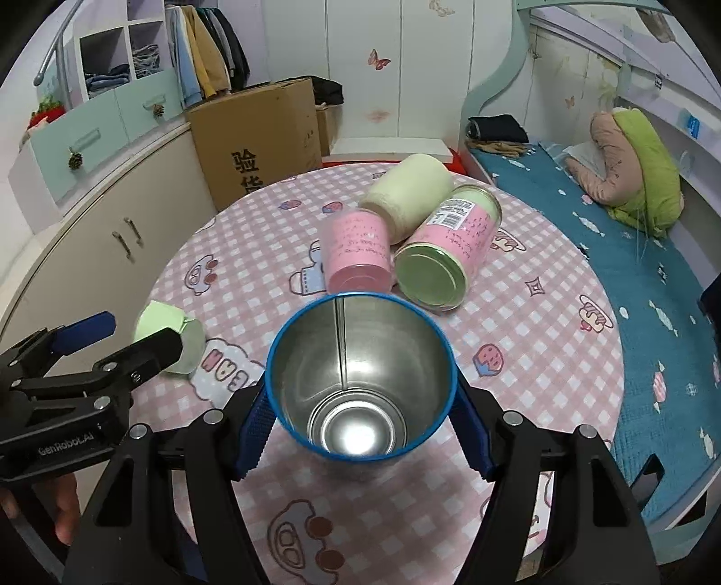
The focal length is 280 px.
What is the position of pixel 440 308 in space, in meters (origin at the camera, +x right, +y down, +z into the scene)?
(0.069, 0.014, 0.233)

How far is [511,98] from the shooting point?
1.146 metres

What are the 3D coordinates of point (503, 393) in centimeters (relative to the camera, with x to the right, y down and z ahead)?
(11.0, 7.8, 18.5)

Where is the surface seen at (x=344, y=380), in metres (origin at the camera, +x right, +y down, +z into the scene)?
(-0.008, 0.046, 0.141)

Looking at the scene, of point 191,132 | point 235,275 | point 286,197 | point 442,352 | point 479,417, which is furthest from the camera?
point 191,132

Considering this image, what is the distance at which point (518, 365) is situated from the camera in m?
0.199

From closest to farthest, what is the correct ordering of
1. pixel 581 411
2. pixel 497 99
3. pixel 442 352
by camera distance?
pixel 442 352 < pixel 581 411 < pixel 497 99

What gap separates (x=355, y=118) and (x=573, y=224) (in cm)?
126.6

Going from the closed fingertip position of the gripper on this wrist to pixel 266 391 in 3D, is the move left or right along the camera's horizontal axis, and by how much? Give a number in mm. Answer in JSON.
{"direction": "left", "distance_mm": 34}

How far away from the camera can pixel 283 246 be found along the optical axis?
1.034ft

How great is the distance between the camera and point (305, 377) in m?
0.125

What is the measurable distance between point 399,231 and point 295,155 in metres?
0.828

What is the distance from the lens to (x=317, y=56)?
1.093 meters

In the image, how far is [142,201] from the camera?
0.662m

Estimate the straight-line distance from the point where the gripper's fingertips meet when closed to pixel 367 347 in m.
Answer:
0.011

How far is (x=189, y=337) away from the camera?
0.642 feet

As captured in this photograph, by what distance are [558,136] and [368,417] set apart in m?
2.002

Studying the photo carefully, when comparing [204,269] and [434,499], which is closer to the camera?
[434,499]

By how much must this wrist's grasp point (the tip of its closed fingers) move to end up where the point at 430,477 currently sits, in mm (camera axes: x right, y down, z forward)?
(45, 85, 21)

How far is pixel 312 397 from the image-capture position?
0.436 feet

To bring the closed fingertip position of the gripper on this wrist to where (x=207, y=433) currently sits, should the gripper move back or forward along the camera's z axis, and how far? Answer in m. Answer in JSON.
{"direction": "back", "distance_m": 0.065}

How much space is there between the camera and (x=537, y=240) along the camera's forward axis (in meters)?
0.305

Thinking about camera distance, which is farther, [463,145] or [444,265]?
[463,145]

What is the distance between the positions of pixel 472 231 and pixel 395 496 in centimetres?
21.0

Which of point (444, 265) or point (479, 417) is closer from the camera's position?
point (479, 417)

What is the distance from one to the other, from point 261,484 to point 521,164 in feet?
5.016

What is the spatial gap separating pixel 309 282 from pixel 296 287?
0.046 feet
